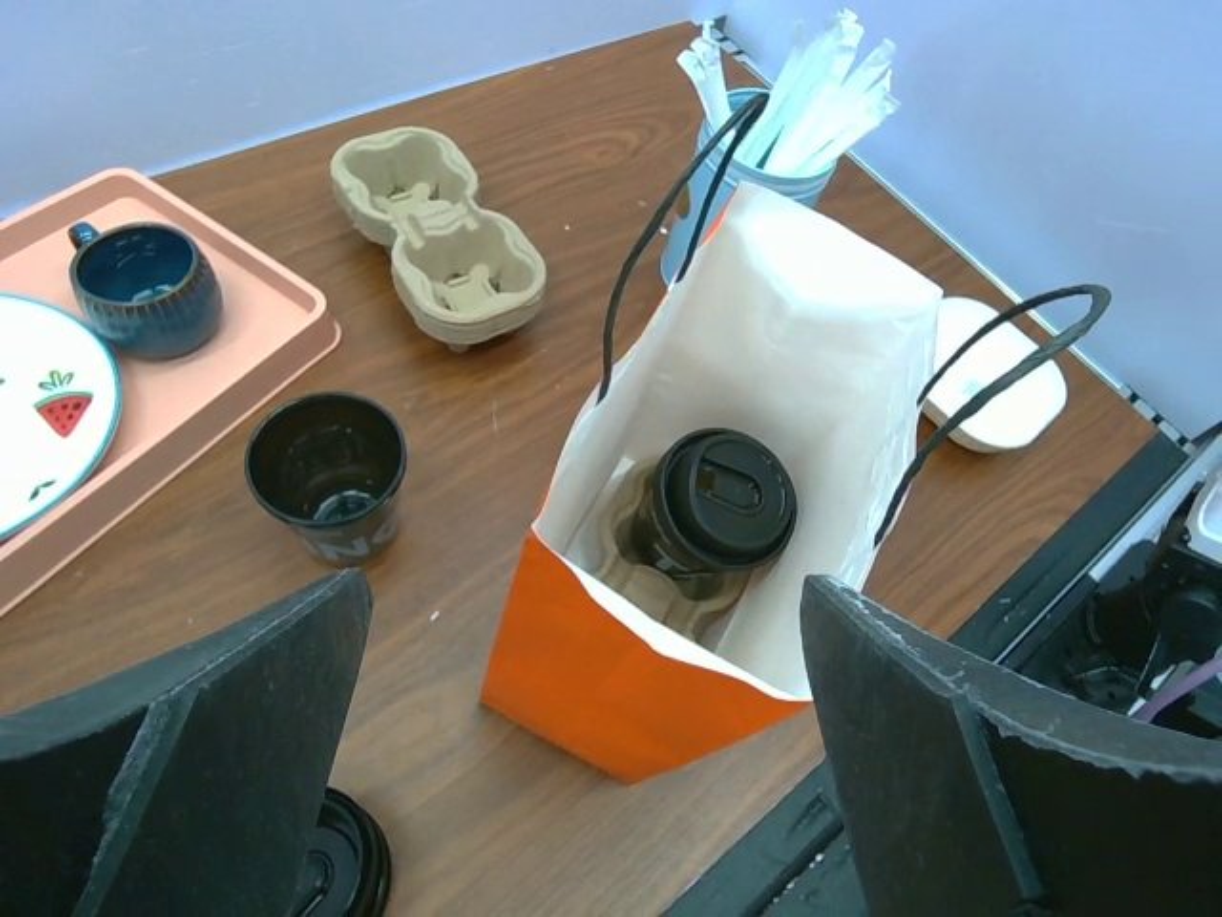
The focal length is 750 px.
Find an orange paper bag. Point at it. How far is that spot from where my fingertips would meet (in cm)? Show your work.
Where the fingertips would meet: at (581, 587), depth ≈ 14.8 cm
Orange paper bag: at (791, 339), depth ≈ 40.2 cm
Forward = object depth − fingertip depth = 40.2 − 14.8 = 25.4 cm
Right of the fingertips ≈ 9.9 cm
Down from the fingertips ≈ -9.2 cm
Total distance = √(forward² + right² + down²) = √(25.4² + 9.9² + (-9.2)²) = 28.8 cm
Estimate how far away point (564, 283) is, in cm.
65.9
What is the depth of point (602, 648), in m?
0.290
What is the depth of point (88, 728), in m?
0.073
